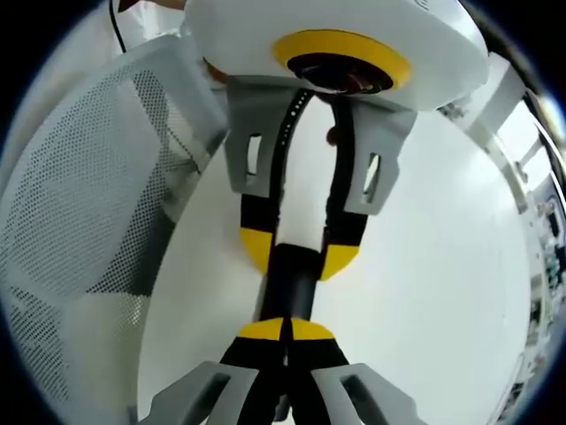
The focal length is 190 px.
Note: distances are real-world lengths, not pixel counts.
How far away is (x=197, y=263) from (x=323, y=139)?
0.672 ft

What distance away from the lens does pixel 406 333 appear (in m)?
0.139

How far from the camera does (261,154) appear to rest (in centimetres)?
9.2

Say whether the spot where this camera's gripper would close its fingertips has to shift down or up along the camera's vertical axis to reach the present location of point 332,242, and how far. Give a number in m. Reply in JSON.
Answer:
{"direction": "up", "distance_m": 0.044}

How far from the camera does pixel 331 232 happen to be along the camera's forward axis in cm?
11.2

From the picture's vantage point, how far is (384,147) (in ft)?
0.261

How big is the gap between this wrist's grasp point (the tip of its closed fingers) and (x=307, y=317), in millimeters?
15

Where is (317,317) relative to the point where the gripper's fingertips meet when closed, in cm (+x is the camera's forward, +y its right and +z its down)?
(1.4, 1.6, 2.2)

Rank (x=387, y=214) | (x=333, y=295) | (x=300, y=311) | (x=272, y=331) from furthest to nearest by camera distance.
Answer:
(x=387, y=214) > (x=333, y=295) > (x=300, y=311) > (x=272, y=331)

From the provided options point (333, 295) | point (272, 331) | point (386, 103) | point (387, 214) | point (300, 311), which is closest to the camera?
point (386, 103)

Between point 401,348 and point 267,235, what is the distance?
0.176m

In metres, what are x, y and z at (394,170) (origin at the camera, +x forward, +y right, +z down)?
(0.086, 0.060, -0.030)

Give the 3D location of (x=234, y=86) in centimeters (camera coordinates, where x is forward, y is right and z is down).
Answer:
(6.9, -2.4, -6.6)

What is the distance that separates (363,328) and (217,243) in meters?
0.151

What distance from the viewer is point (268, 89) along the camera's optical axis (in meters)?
0.069

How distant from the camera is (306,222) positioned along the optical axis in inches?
6.81

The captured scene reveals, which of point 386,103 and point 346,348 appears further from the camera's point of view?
point 346,348

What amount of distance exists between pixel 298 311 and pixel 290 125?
0.123 meters

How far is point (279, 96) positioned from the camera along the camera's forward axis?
70 millimetres

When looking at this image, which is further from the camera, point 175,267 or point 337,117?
point 175,267

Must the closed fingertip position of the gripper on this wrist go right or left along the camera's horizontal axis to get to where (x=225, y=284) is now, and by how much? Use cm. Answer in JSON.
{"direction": "left", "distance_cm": 6.0}

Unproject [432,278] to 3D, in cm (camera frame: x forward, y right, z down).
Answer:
(16.4, 17.5, 6.3)

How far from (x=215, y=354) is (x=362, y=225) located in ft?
0.488

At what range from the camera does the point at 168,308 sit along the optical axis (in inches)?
5.00

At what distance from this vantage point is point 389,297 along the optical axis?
152 millimetres

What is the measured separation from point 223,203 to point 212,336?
12.0 cm

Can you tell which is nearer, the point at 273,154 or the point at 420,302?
the point at 273,154
